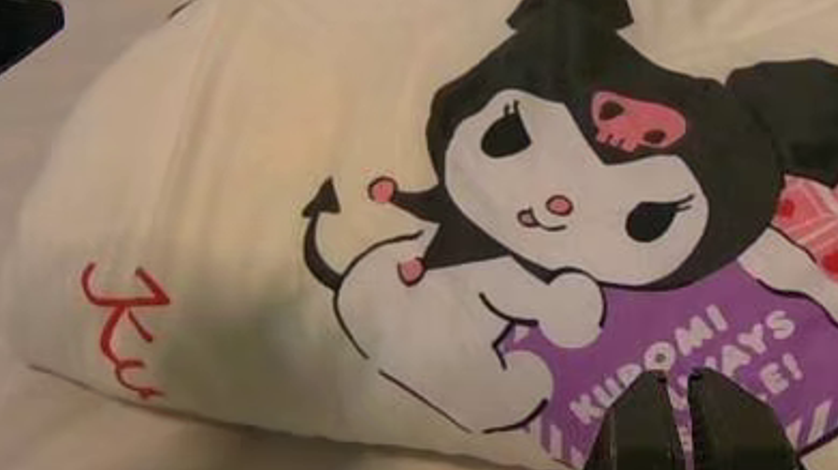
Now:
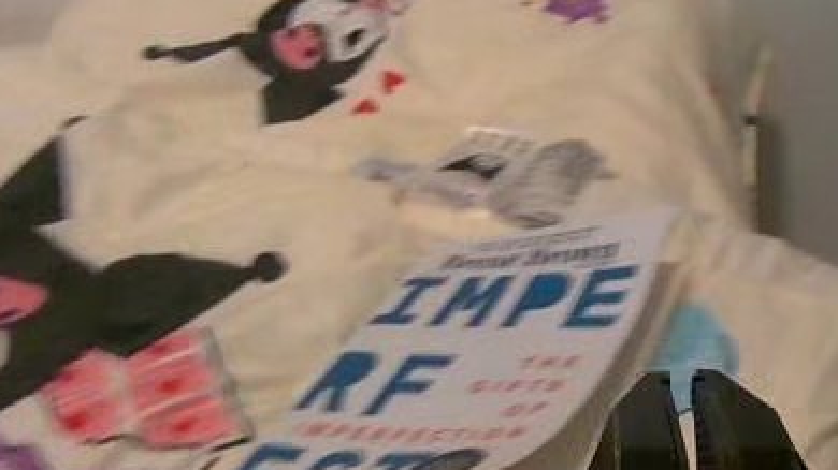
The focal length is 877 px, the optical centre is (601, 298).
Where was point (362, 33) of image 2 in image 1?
out of view
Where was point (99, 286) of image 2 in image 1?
[736, 101]
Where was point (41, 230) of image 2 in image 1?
[623, 35]
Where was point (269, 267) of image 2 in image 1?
out of view
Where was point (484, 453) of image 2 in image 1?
out of view
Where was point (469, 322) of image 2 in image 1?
out of view
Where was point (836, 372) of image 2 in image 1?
out of view
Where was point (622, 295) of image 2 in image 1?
out of view
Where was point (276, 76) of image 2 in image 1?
out of view
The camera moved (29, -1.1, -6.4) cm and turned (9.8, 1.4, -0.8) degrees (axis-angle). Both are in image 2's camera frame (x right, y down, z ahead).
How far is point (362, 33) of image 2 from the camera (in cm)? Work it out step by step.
In image 1: out of view, so can't triangulate
Depth ≈ 74.3 cm
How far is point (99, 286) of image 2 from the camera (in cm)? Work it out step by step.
In image 1: (736, 101)
Lens distortion: small
Corrected for the turn = (736, 101) rotated by (-9.8, -1.4, 0.8) degrees = (713, 256)
Disparity in x = 713 - 99 = 614 px
Pixels from centre = 713 - 601 = 112 px
Depth = (focal length · move right - pixels from centre · move ahead) / disparity = (877 · 29 - 112 · (-6.4)) / 614 = (25433 - (-716.8)) / 614 = 26149.8 / 614 = 42.6 cm
